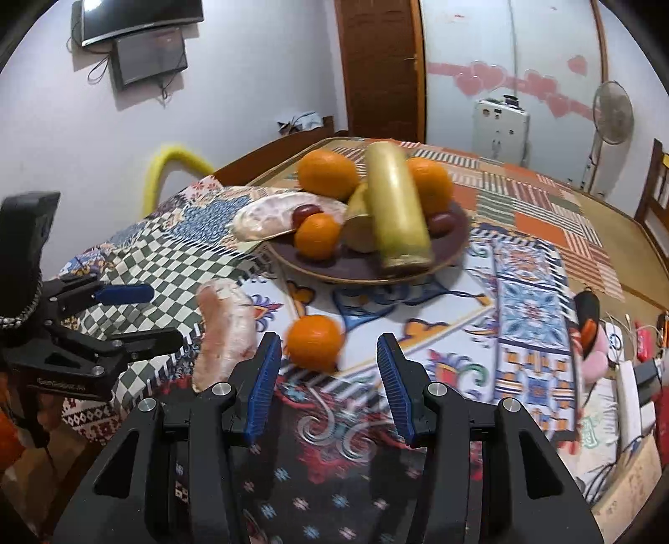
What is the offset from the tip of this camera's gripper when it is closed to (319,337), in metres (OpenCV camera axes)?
(-0.005, -0.005, 0.003)

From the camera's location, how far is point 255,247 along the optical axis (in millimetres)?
258

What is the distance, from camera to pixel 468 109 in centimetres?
140.6

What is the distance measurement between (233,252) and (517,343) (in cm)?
26.7

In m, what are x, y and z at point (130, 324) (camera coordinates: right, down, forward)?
(-0.185, 0.044, 0.189)

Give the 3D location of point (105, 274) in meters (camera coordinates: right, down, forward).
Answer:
(-0.260, -0.004, 0.220)

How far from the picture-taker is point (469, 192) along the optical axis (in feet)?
2.299

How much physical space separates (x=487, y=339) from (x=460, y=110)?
2.036 m

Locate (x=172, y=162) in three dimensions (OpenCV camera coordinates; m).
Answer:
(-0.809, -0.607, 1.085)

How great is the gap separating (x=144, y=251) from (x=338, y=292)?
0.855ft

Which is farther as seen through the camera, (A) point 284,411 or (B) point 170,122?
(B) point 170,122

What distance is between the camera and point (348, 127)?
8.354 ft

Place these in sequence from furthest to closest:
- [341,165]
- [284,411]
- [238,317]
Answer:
[341,165], [238,317], [284,411]

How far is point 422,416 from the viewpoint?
0.066m

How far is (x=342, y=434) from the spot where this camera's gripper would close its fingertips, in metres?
0.047

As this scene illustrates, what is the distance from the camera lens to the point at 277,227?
0.709ft

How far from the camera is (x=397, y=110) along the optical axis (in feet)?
7.025

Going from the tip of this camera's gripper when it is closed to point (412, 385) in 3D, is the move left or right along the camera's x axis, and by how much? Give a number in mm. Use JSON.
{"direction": "right", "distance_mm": 28}

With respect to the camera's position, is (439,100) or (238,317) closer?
(238,317)

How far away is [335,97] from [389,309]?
290.9 cm

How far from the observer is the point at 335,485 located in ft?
0.315

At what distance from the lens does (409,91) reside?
1932 millimetres

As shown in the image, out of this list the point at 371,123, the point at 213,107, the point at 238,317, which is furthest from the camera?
the point at 371,123

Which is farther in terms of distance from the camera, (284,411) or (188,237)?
(188,237)

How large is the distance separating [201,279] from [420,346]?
19.9 centimetres

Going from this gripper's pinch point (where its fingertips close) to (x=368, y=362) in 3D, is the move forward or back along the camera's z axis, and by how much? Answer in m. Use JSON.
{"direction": "forward", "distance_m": 0.020}

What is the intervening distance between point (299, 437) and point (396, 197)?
16.1 centimetres
